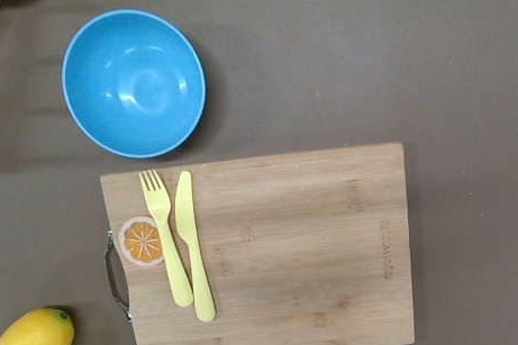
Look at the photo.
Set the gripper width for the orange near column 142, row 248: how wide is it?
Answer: About 4.6 centimeters
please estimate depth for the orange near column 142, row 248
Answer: About 48.3 centimeters
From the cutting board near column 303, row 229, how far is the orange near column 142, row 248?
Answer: About 18.1 centimeters
